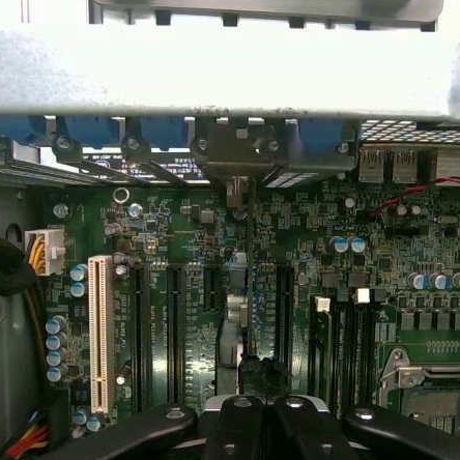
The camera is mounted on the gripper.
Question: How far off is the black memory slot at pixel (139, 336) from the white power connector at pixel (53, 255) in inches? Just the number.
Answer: 2.5

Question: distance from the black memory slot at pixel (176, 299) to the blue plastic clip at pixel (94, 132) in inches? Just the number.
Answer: 5.5

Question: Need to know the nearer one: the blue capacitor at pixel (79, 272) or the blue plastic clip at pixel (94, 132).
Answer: blue plastic clip

